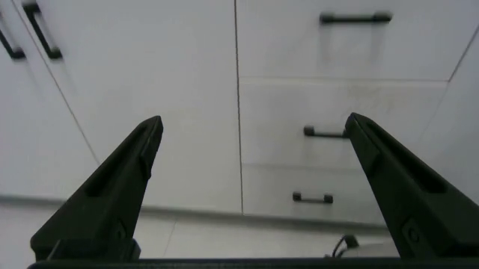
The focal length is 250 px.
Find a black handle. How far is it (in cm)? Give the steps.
Pixel: (379, 18)
Endpoints: (319, 19), (391, 18)
Span in pixels = √((391 - 319)² + (19 - 18)²) = 72 px
True span ≈ 10.5 cm
Distance = focal length · true span / span in pixels = 250 · 10.5 / 72 = 36.5 cm
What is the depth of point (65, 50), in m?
0.464
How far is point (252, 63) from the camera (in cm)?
43.4
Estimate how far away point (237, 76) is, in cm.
45.4
